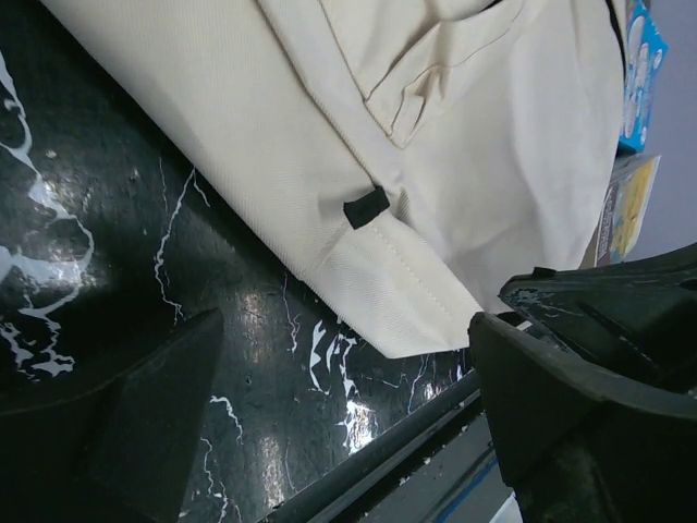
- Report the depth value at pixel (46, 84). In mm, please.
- 117 mm
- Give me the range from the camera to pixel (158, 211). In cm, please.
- 14.3 cm
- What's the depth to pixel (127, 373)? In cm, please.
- 8.8 cm
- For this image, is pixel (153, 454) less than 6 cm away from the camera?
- no
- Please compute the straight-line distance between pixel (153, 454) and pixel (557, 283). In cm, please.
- 19.0 cm
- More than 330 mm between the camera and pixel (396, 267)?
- no
